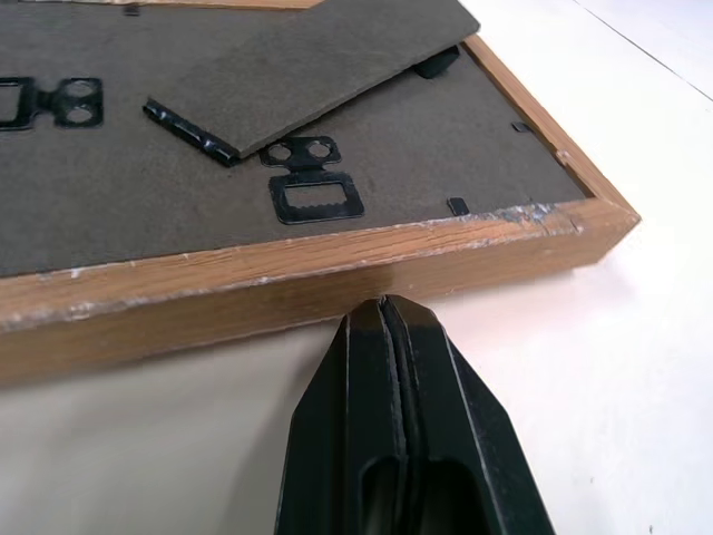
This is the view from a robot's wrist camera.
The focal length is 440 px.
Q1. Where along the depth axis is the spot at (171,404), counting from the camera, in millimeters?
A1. 90 millimeters, roughly.

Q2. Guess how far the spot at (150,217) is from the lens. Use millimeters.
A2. 93 millimeters or so.

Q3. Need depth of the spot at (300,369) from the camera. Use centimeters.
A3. Around 9.6 centimeters.

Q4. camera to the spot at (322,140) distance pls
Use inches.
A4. Approximately 4.8 inches.

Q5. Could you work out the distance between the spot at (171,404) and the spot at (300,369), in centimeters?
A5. The distance is about 2.7 centimeters.

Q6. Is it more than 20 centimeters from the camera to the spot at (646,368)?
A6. No

